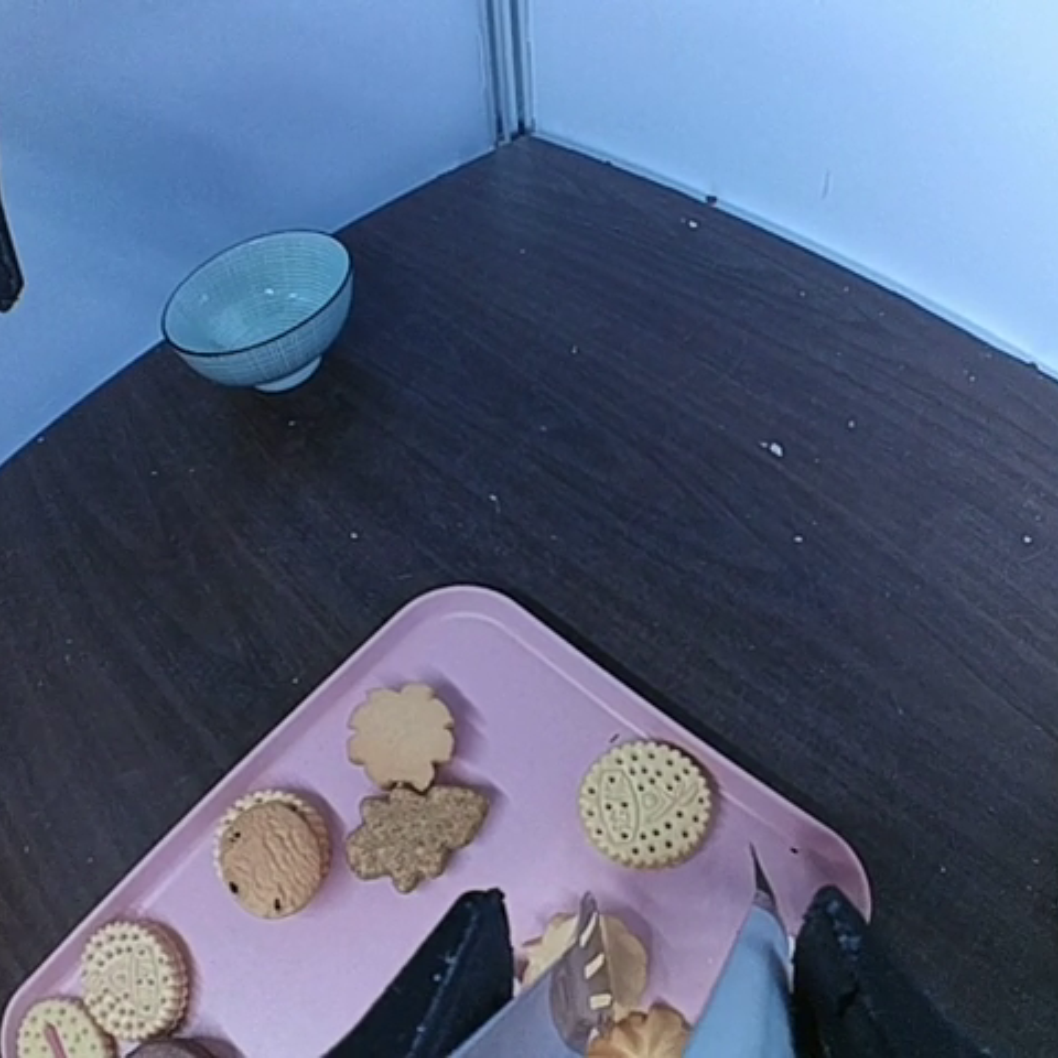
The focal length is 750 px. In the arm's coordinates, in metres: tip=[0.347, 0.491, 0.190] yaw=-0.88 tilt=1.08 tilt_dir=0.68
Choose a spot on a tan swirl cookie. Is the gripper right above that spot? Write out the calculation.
Tan swirl cookie: pixel (644, 799)
Going straight down, the gripper lands at: (641, 984)
Offset right in the image ≈ 0.001 m
Offset up in the image ≈ 0.068 m
Image right, in the arm's axes = (cos(yaw), sin(yaw)) = (cos(-0.88), sin(-0.88)) = (0.637, -0.771)
Image up, in the arm's axes = (-sin(yaw), cos(yaw)) = (0.771, 0.637)
Move = offset right × image right + offset up × image up = 0.001 × (0.637, -0.771) + 0.068 × (0.771, 0.637) = (0.053, 0.043) m
Target = tip + move = (0.347, 0.491) + (0.053, 0.043) = (0.400, 0.534) m
Distance to move = √(0.053² + 0.043²) = 0.068 m
Lined up (within 0.02 m)? 0.068 ≥ 0.02, so no
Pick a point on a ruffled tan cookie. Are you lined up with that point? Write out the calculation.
Ruffled tan cookie: pixel (400, 743)
Going straight down, the gripper lands at: (641, 984)
Offset right in the image ≈ -0.090 m
Offset up in the image ≈ 0.085 m
Image right, in the arm's axes = (cos(yaw), sin(yaw)) = (cos(-0.88), sin(-0.88)) = (0.637, -0.771)
Image up, in the arm's axes = (-sin(yaw), cos(yaw)) = (0.771, 0.637)
Move = offset right × image right + offset up × image up = -0.090 × (0.637, -0.771) + 0.085 × (0.771, 0.637) = (0.008, 0.124) m
Target = tip + move = (0.347, 0.491) + (0.008, 0.124) = (0.355, 0.615) m
Distance to move = √(0.008² + 0.124²) = 0.124 m
Lined up (within 0.02 m)? 0.124 ≥ 0.02, so no
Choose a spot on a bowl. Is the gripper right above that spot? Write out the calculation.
Bowl: pixel (258, 314)
Going straight down, the gripper lands at: (641, 984)
Offset right in the image ≈ -0.224 m
Offset up in the image ≈ 0.328 m
Image right, in the arm's axes = (cos(yaw), sin(yaw)) = (cos(-0.88), sin(-0.88)) = (0.637, -0.771)
Image up, in the arm's axes = (-sin(yaw), cos(yaw)) = (0.771, 0.637)
Move = offset right × image right + offset up × image up = -0.224 × (0.637, -0.771) + 0.328 × (0.771, 0.637) = (0.110, 0.382) m
Target = tip + move = (0.347, 0.491) + (0.110, 0.382) = (0.457, 0.873) m
Distance to move = √(0.110² + 0.382²) = 0.398 m
Lined up (within 0.02 m)? 0.398 ≥ 0.02, so no
